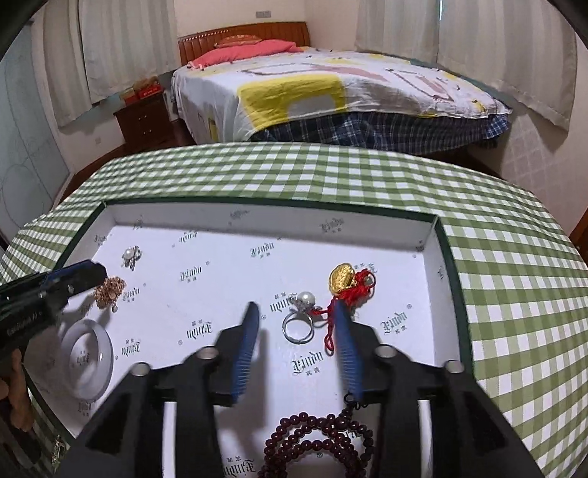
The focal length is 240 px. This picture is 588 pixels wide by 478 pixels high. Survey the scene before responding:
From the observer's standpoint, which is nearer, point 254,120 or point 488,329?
point 488,329

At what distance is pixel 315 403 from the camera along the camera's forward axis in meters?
0.103

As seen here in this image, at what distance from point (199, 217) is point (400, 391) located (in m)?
0.188

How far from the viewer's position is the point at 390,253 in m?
0.167

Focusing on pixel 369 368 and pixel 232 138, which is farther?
pixel 232 138

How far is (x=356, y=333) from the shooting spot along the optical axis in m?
0.090

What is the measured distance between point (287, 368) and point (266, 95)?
40.5 centimetres

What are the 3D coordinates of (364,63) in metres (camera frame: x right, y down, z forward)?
(0.271, -0.693, 0.705)

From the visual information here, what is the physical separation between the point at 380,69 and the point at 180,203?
0.797 meters

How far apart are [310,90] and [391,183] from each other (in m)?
0.261

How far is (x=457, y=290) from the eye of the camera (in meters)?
0.108

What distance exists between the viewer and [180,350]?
12.6cm

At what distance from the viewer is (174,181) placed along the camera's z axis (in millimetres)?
302

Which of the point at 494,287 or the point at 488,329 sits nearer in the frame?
the point at 488,329

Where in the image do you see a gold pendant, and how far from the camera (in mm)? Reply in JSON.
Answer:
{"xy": [342, 278], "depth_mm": 146}

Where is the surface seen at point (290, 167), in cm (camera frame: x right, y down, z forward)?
(-0.4, -9.3, 29.4)

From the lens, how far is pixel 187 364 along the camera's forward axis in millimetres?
68

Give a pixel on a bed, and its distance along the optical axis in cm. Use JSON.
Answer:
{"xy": [332, 88], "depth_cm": 39.3}

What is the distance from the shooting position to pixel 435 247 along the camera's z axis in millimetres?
144

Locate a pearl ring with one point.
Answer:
(299, 325)
